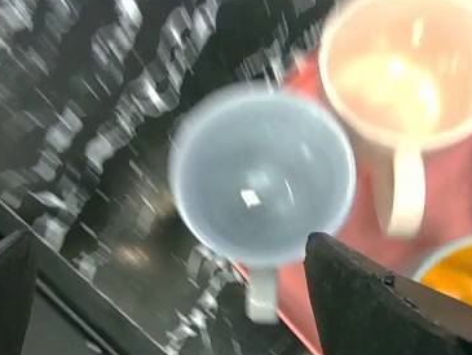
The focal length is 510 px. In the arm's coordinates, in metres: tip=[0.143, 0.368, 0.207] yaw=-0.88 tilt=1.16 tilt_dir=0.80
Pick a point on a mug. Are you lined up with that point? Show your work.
Mug: at (261, 161)
Spot straight below the gripper: (243, 286)
Gap right in the picture ≈ 0.019 m
Gap up in the picture ≈ 0.064 m
Picture right, in the arm's axes = (cos(yaw), sin(yaw)) = (cos(-0.88), sin(-0.88)) = (0.637, -0.771)
Picture up, in the arm's axes = (-sin(yaw), cos(yaw)) = (0.771, 0.637)
Move = gap right × picture right + gap up × picture up = 0.019 × (0.637, -0.771) + 0.064 × (0.771, 0.637) = (0.061, 0.026) m
Target = tip + move = (0.143, 0.368) + (0.061, 0.026) = (0.204, 0.394) m
Length of the move = √(0.061² + 0.026²) = 0.066 m
Lined up (within 0.02 m)? 0.066 ≥ 0.02, so no
